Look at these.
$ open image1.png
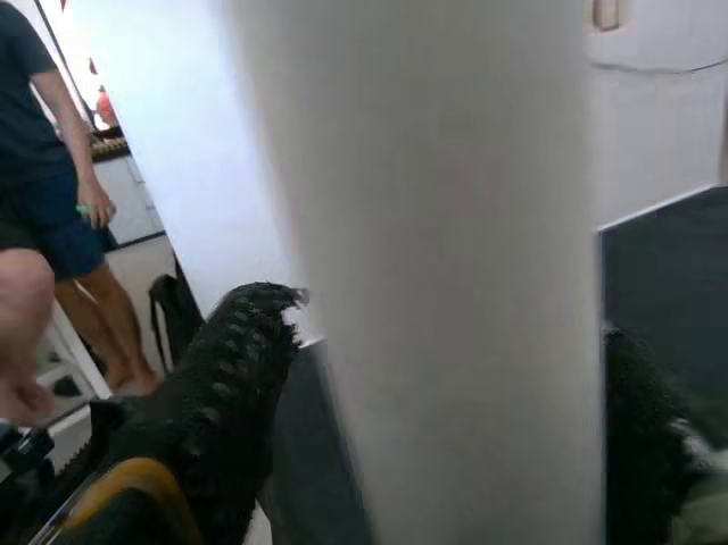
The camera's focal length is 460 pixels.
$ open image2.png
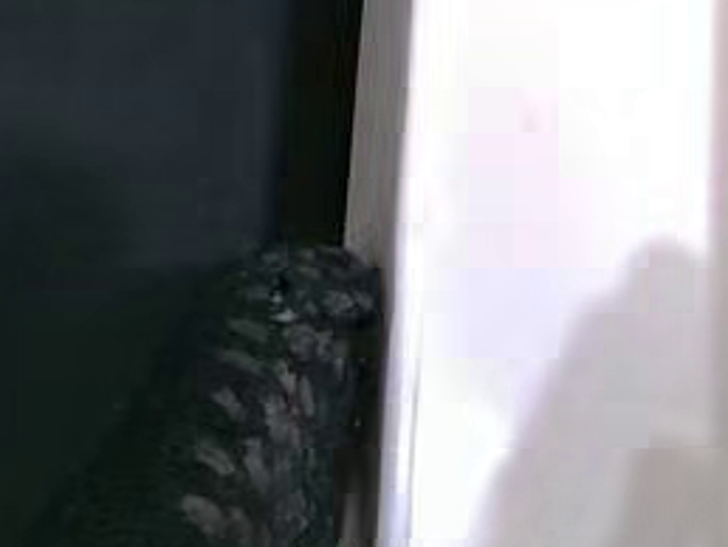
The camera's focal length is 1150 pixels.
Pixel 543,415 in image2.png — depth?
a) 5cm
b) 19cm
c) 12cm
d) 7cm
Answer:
c)
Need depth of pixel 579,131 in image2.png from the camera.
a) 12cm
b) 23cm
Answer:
a)
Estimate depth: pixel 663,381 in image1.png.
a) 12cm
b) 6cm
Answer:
b)
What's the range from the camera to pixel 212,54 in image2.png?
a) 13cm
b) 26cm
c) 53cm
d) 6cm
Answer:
a)
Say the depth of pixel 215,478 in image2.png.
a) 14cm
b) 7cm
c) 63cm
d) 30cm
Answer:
b)
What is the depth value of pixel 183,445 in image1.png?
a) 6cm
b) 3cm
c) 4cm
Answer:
a)
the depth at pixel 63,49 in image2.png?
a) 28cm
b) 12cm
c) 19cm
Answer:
b)
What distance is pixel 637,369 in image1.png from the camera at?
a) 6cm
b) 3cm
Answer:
a)
